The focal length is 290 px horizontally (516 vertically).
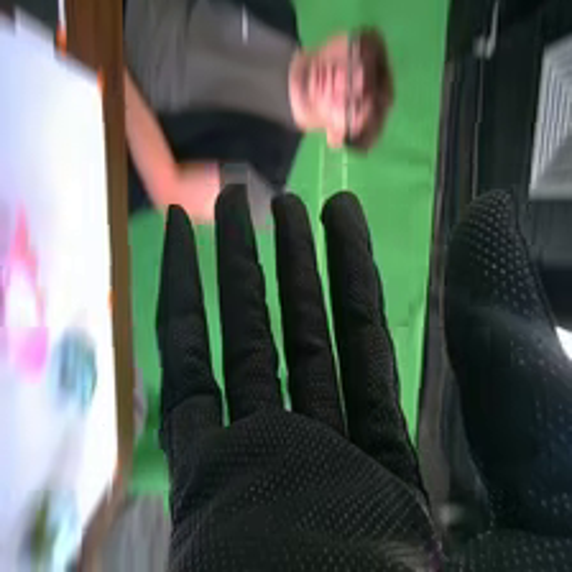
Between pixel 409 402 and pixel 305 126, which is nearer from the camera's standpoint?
pixel 305 126

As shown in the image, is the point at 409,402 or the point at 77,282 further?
the point at 409,402

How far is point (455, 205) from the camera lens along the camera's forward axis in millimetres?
2680

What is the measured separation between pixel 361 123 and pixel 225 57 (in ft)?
1.292

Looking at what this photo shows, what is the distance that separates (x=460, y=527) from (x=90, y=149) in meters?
2.924

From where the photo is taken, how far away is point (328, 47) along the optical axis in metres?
0.796

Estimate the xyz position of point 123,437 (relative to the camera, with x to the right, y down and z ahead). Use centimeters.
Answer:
(-23.9, 12.6, 41.5)

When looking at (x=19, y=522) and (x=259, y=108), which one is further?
(x=259, y=108)

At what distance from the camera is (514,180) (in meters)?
2.111

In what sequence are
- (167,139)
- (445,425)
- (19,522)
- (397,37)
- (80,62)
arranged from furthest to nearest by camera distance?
1. (445,425)
2. (397,37)
3. (167,139)
4. (80,62)
5. (19,522)

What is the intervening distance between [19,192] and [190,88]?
60.6 cm

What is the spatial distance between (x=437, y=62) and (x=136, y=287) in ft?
5.133

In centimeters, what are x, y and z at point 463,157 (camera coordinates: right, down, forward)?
(157.8, -64.6, 258.9)

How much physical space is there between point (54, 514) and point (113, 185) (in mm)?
229

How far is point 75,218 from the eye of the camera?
12.14 inches

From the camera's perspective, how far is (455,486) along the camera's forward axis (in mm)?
2461

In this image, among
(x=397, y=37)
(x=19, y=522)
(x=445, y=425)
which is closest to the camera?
(x=19, y=522)

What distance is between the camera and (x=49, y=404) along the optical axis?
0.906ft

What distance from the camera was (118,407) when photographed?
401 mm

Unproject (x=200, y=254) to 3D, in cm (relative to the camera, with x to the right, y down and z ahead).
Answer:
(-42.1, -8.0, 137.5)

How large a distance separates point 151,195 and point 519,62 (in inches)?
98.06

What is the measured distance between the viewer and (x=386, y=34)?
4.363 feet

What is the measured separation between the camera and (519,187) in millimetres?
2065
